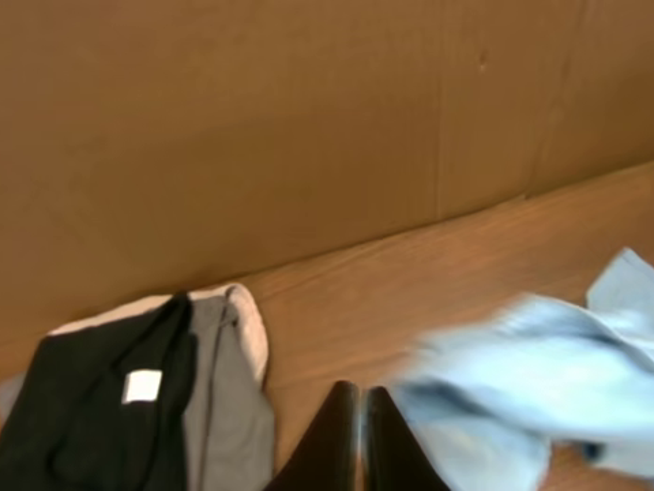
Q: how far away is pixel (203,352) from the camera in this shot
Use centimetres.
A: It's roughly 47.4 cm from the lens.
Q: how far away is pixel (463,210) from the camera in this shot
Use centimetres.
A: It's roughly 61.6 cm from the lens.
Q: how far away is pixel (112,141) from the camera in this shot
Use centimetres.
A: It's roughly 40.3 cm from the lens.
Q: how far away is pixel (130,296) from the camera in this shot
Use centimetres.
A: It's roughly 61.9 cm from the lens.
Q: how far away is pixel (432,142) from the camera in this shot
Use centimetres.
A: It's roughly 49.0 cm from the lens.
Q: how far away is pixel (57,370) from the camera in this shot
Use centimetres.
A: It's roughly 47.0 cm from the lens.
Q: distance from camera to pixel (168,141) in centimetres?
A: 41.4 cm from the camera.
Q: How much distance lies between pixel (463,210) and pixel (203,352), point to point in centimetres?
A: About 38.8 cm, straight-line.
